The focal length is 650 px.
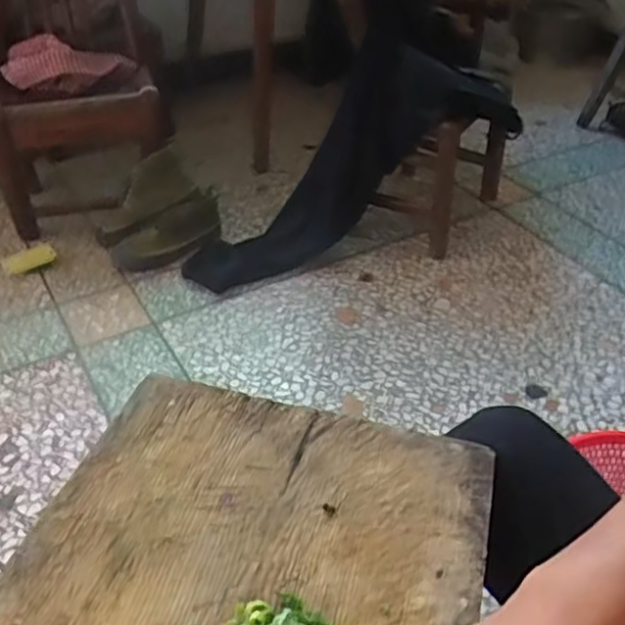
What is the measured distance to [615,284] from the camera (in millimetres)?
1337

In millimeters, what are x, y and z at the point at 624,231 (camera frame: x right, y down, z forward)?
(717, -186, 1474)

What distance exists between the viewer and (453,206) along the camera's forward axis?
4.840 feet

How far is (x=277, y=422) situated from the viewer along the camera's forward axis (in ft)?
1.889

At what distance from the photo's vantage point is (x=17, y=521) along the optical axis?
0.954m

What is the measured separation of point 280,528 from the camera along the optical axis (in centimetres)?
49.9

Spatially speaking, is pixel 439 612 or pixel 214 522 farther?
pixel 214 522

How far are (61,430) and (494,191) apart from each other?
108.7cm

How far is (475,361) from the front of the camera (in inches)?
46.27

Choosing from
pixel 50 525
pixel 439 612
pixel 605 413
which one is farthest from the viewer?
pixel 605 413

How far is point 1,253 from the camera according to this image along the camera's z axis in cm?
144.4

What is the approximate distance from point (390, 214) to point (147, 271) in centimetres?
53.9

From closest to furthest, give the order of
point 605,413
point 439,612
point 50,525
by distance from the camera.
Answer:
1. point 439,612
2. point 50,525
3. point 605,413

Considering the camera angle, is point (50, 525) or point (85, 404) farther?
point (85, 404)

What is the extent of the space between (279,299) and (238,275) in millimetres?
198

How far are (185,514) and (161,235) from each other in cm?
97.8

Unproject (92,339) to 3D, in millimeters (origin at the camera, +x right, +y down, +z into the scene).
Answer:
(-410, 50, 1238)

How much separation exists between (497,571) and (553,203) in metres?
1.154

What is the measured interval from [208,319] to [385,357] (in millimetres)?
354

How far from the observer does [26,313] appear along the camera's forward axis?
1290mm

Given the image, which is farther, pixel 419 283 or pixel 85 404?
pixel 419 283

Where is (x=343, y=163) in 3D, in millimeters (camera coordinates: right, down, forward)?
(67, -324, 1414)

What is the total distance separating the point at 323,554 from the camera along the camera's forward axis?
0.481 meters
